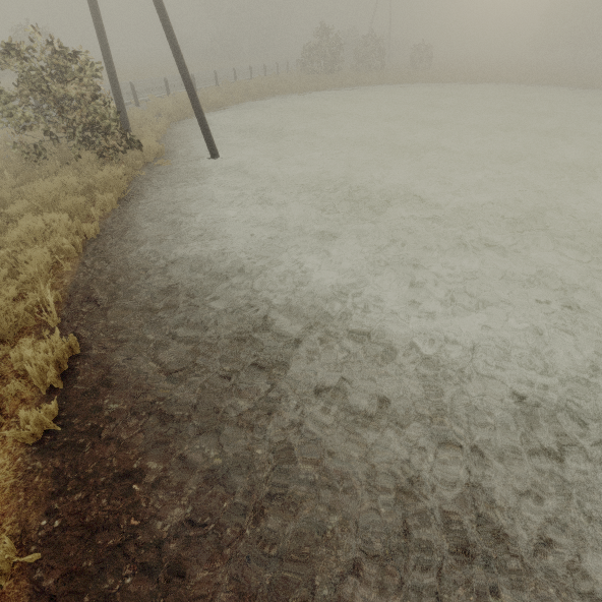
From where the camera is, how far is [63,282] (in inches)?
207

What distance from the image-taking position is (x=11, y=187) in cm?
799

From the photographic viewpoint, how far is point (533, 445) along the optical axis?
330 centimetres

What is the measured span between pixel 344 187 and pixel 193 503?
8093 millimetres

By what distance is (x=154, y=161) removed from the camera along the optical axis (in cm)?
1024

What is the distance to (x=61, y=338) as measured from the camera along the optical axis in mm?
4329

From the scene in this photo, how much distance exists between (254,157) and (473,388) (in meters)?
9.91

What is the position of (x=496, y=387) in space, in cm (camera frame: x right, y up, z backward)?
(232, -102, -384)

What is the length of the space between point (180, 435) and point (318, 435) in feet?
4.56

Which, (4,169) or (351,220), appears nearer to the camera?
(351,220)

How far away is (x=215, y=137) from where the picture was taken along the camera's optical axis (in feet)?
41.9

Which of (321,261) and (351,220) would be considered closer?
(321,261)

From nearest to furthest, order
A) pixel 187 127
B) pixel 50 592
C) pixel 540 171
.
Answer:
pixel 50 592, pixel 540 171, pixel 187 127

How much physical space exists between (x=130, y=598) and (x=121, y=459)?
42.7 inches

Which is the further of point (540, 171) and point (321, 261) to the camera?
point (540, 171)

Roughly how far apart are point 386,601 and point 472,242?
20.3 ft

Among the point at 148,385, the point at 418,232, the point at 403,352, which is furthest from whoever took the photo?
the point at 418,232

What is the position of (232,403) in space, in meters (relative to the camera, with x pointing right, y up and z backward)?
(-0.75, -1.12, -3.62)

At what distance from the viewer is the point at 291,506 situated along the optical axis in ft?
9.32

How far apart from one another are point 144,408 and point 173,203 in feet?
18.5

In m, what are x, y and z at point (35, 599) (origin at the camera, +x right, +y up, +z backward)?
(-1.87, -2.10, -2.37)

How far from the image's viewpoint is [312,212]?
25.1 ft
